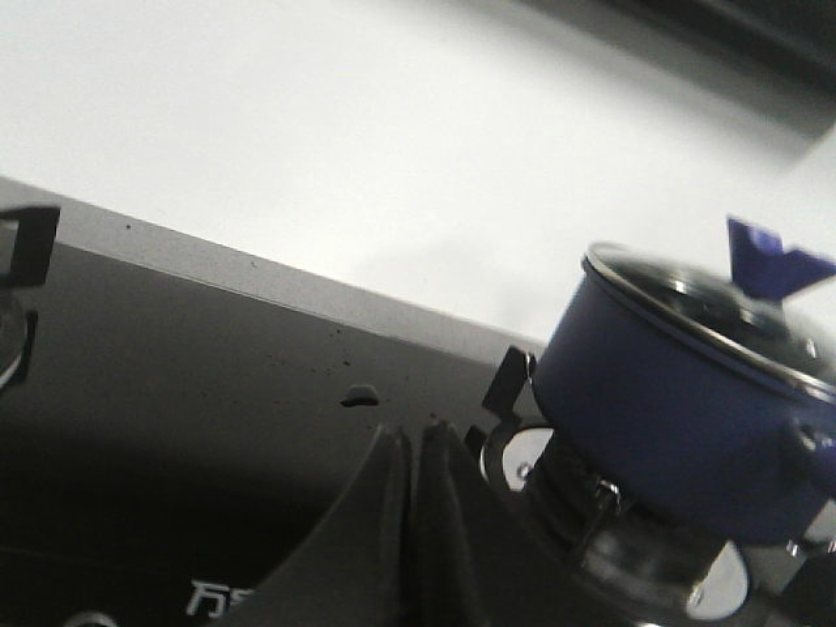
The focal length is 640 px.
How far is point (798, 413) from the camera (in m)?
0.269
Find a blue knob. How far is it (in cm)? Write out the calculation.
Location: (771, 273)
Endpoints: (762, 298), (782, 246)
Size in pixels = sqrt((782 - 762)^2 + (298 - 246)^2) = 56 px
True size ≈ 2.8 cm
Depth = focal length * true size / size in pixels = 640 * 2.8 / 56 = 32.0 cm
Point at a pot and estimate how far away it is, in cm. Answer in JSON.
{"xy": [677, 375], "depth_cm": 28.4}
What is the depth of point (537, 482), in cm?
38.0
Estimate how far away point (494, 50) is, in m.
0.528
